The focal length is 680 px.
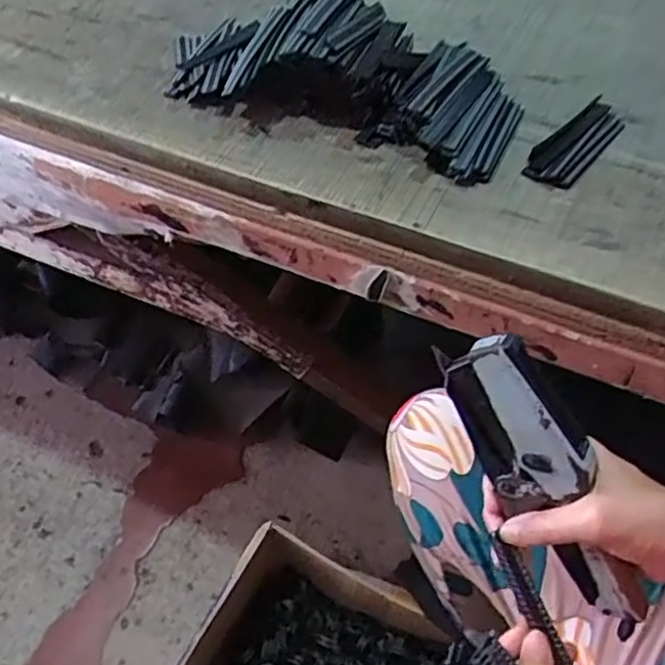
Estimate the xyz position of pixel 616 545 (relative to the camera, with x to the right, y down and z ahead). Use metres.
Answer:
(0.151, 0.113, 0.360)

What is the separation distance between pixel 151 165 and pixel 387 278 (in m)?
0.214

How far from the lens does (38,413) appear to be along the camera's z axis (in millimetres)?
1357

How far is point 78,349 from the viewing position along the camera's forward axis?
142.1 centimetres

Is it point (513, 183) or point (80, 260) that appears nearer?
point (513, 183)

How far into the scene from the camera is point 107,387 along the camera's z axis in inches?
53.83

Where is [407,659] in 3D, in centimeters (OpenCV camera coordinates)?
(10.8, 46.8, 97.1)

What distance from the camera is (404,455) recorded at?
57.6 centimetres

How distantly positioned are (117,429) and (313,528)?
1.436ft

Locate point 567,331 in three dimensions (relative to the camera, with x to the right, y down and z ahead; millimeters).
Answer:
(164, 0, 473)

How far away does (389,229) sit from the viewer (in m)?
0.484

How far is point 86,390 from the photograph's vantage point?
1.369 metres

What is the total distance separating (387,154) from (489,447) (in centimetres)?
25.0

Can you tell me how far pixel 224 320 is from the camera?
0.675m

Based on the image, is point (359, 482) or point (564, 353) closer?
point (564, 353)

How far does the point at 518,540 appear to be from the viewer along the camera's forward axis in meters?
0.393

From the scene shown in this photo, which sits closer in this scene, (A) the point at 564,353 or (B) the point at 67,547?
(A) the point at 564,353

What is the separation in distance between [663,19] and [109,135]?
552mm

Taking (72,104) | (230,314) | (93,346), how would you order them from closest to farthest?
(72,104), (230,314), (93,346)

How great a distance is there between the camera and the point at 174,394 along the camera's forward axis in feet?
4.290

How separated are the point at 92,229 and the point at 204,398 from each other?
685 mm

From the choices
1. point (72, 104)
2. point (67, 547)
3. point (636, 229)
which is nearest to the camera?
point (636, 229)

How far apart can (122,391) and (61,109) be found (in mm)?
868
